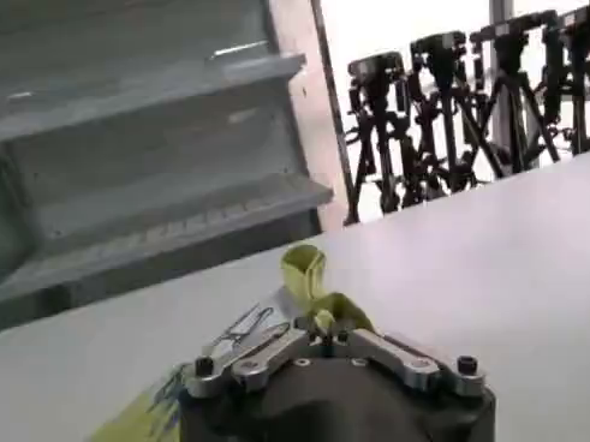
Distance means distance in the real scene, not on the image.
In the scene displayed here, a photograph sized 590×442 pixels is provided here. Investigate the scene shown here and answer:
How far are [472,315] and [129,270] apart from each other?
4.032ft

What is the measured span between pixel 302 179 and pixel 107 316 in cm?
86.0

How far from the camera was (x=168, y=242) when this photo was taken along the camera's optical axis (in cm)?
103.0

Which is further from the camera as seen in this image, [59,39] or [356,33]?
[356,33]

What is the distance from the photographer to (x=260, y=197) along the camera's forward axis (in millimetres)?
1202

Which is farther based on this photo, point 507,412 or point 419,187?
point 419,187

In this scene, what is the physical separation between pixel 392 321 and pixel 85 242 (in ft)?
3.522

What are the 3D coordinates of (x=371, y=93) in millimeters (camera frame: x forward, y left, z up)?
(1231, -239, 396)

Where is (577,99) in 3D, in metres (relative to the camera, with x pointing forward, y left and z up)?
(1.424, -1.027, 0.443)

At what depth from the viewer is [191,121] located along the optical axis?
4.327 ft

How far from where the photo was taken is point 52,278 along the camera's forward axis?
0.979m

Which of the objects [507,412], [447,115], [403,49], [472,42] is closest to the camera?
[507,412]

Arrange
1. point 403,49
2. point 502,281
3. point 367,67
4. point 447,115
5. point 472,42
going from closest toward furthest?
point 502,281 → point 367,67 → point 447,115 → point 472,42 → point 403,49

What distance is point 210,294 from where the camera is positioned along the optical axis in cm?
51.1

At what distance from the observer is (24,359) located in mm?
460

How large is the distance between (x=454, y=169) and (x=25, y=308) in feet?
4.534

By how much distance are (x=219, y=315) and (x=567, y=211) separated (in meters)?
0.456

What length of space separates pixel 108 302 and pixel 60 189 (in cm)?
88.2

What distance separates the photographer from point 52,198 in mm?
1267

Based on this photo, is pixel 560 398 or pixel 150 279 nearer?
pixel 560 398

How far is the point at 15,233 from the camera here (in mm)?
1182

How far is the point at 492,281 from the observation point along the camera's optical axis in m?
0.392

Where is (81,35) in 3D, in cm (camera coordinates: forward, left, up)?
(122.0, 65.6, 56.9)
